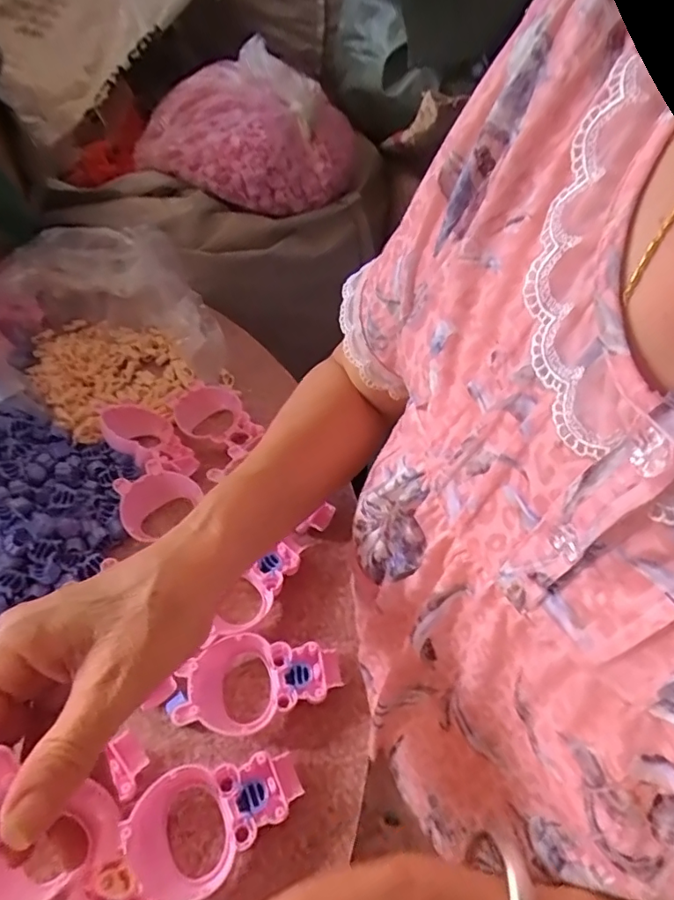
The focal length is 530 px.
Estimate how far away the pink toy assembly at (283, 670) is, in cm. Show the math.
Endpoints: (193, 662), (342, 684)
Physical size ≈ 9.8 cm
Size in pixels = √((342 - 193)² + (684 - 662)²) = 151 px
Depth = focal length · physical size / size in pixels = 530 · 9.8 / 151 = 34.4 cm
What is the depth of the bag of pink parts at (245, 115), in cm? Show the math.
Endpoints: (154, 109), (350, 181)
Physical size ≈ 28.7 cm
Size in pixels = √((350 - 154)² + (181 - 109)²) = 209 px
Depth = focal length · physical size / size in pixels = 530 · 28.7 / 209 = 72.8 cm
